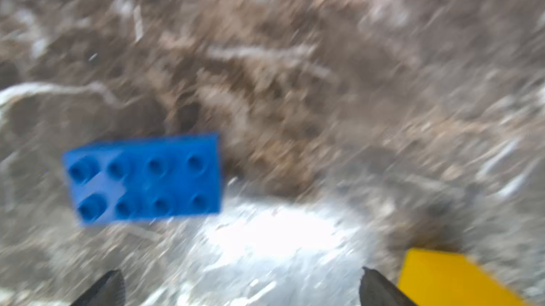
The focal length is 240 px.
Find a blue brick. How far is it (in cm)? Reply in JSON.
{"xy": [139, 178], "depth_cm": 10.1}
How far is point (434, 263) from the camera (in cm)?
12.1
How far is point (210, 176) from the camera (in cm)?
10.1
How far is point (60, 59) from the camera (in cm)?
11.0
